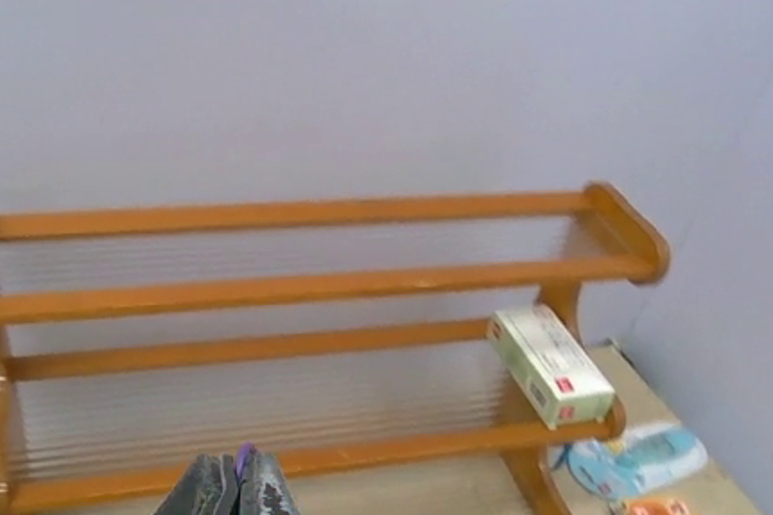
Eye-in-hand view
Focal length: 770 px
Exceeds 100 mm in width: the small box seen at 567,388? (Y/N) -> N
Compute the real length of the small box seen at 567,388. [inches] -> 4 in
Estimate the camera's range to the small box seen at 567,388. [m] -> 0.61 m
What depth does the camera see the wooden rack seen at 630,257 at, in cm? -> 57 cm
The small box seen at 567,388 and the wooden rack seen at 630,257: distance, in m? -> 0.11 m
